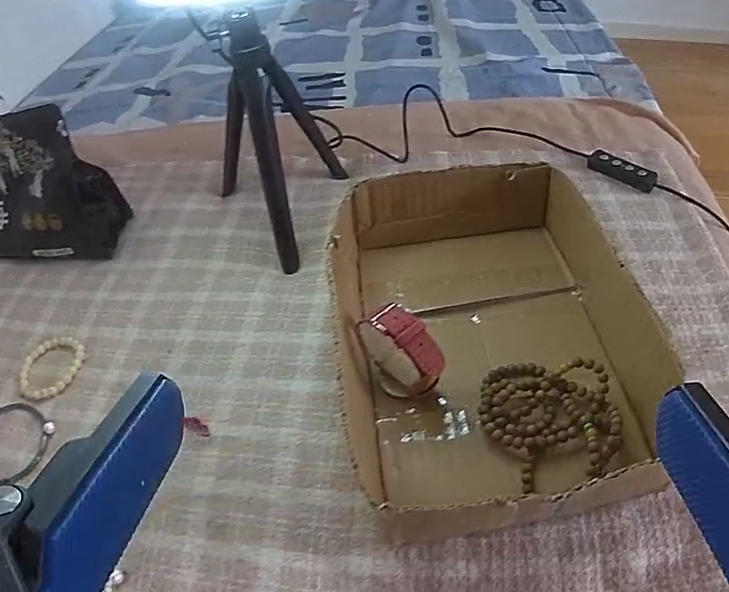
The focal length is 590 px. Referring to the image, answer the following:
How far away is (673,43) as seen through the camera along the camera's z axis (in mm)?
1524

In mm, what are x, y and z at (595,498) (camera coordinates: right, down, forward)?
(111, 104, 265)

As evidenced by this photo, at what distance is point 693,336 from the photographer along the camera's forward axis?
1.198ft

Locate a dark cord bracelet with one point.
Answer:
(6, 438)

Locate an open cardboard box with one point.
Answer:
(610, 300)

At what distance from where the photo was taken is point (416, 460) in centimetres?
32.8

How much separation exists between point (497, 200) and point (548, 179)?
4.3 cm

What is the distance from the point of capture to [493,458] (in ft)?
1.056

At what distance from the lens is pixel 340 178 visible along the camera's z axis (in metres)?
0.558

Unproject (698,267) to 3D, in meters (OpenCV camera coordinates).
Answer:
(0.263, -0.016, 0.410)

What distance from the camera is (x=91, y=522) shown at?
0.077m

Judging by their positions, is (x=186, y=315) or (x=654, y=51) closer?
(x=186, y=315)

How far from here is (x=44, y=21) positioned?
91.2 centimetres

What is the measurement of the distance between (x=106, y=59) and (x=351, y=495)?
958mm

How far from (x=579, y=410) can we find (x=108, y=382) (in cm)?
31.9

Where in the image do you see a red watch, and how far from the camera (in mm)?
(404, 353), 358 mm

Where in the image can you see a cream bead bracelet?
(50,367)

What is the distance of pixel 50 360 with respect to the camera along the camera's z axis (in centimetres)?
41.8

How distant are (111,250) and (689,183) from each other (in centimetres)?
55.7

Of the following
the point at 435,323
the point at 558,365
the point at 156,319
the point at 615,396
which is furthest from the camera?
the point at 156,319

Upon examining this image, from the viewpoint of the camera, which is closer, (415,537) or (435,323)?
(415,537)
